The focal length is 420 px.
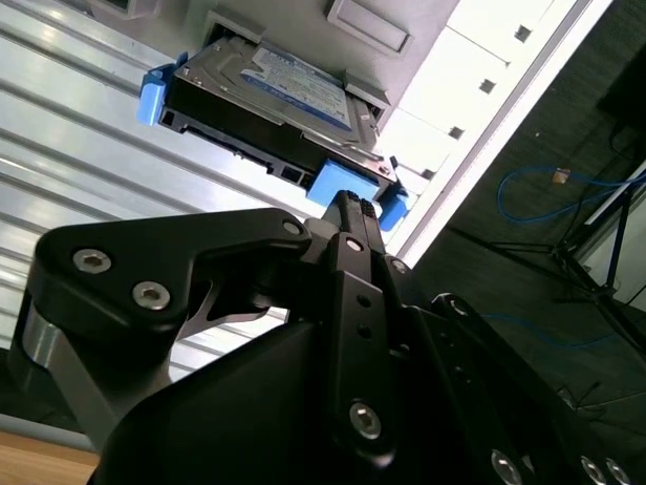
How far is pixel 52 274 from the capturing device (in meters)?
0.068

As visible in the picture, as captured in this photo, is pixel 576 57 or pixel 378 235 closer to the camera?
pixel 378 235

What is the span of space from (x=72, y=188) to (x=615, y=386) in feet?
6.715

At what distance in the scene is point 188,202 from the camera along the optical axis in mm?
358

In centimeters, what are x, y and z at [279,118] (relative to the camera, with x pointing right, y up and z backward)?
(-1.8, 5.1, -17.1)

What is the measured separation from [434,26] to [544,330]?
150.8cm

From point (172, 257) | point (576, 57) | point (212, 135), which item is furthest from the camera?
point (576, 57)

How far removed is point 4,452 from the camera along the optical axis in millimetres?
777

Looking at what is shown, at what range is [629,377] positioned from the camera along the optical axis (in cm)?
166.0

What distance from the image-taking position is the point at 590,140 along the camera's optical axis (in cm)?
115.2

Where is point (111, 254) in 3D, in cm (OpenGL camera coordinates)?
(-4.0, -0.2, -7.7)

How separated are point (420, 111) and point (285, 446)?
299 millimetres

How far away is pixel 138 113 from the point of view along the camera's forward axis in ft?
0.509

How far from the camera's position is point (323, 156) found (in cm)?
17.5

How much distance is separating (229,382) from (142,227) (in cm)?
4.0

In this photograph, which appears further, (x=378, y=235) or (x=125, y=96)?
(x=125, y=96)

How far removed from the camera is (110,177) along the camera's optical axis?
1.133 feet

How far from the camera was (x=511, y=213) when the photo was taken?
127.6 cm

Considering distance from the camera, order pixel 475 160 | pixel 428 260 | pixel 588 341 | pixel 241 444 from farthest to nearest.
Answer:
1. pixel 588 341
2. pixel 428 260
3. pixel 475 160
4. pixel 241 444

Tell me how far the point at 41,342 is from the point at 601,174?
4.722 feet

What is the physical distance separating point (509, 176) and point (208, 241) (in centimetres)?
126.8

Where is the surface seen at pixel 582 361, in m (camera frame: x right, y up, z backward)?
(1.009, -0.463, -1.603)
